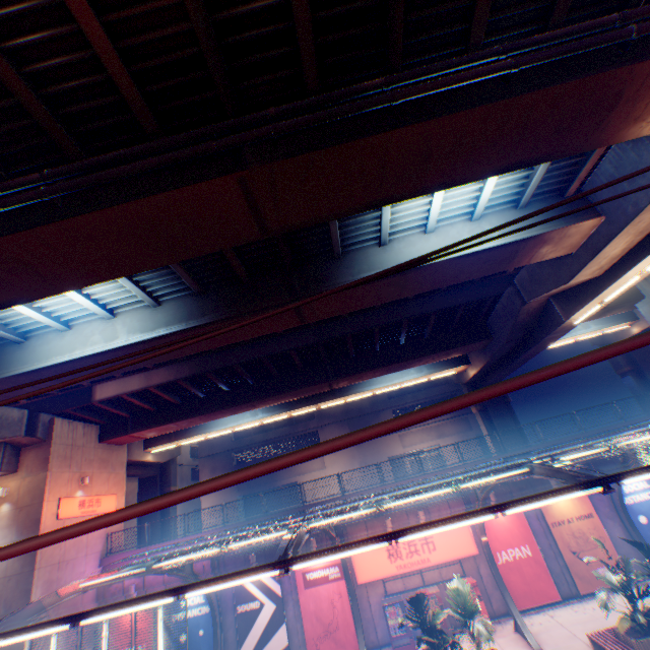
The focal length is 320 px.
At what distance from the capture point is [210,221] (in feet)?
25.3

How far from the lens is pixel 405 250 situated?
1192 centimetres

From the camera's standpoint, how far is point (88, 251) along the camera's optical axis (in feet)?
25.1

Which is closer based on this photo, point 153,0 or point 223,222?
point 153,0

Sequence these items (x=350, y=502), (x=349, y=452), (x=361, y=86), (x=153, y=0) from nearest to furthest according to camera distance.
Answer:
(x=153, y=0), (x=361, y=86), (x=350, y=502), (x=349, y=452)

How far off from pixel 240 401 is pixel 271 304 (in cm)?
1237

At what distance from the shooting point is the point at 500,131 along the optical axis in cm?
735

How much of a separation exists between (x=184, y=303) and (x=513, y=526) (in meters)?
20.2

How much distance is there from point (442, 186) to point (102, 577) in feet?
49.7

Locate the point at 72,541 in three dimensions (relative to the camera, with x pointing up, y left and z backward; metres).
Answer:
(-12.10, 14.09, -18.14)

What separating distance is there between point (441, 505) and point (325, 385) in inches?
385

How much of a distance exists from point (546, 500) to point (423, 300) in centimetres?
1375

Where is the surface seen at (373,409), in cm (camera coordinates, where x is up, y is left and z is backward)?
(-1080, -615, -4141)

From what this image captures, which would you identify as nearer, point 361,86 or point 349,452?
point 361,86

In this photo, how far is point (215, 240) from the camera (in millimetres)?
8258

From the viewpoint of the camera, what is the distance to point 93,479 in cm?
2064

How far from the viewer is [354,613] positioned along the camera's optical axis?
15844 millimetres

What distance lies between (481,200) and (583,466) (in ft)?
56.2

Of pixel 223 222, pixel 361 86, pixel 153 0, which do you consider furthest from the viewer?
pixel 223 222

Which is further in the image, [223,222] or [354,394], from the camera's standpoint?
[354,394]

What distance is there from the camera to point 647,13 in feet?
22.4

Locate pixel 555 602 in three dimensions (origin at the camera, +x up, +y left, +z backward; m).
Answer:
(-13.89, -11.50, -16.25)

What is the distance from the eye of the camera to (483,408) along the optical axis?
2931cm
